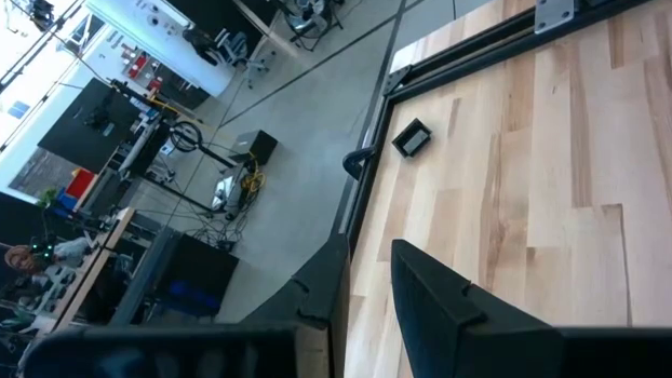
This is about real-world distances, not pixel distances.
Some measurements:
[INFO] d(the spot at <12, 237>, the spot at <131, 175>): 1.4 meters
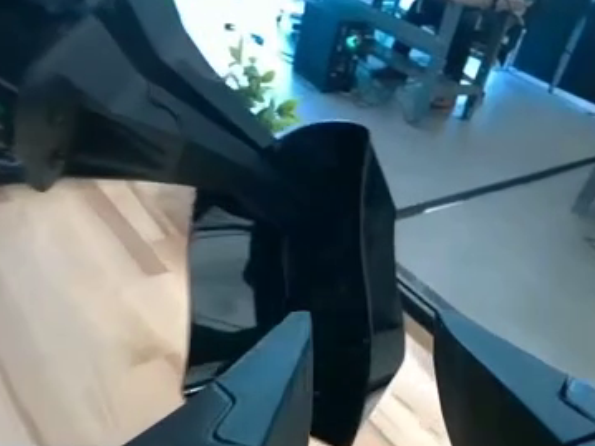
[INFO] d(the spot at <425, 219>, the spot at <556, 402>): 2.6 meters
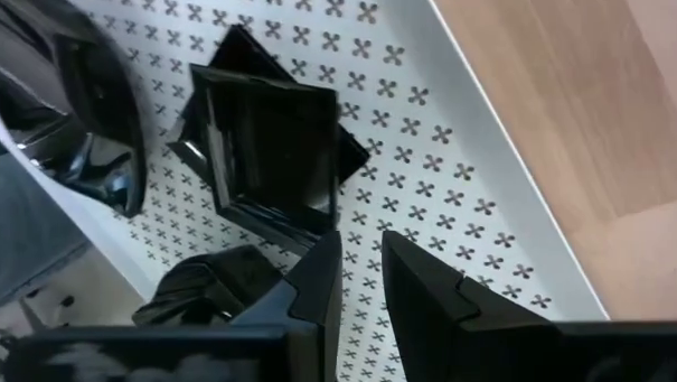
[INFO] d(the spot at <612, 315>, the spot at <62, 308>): 3.1 meters
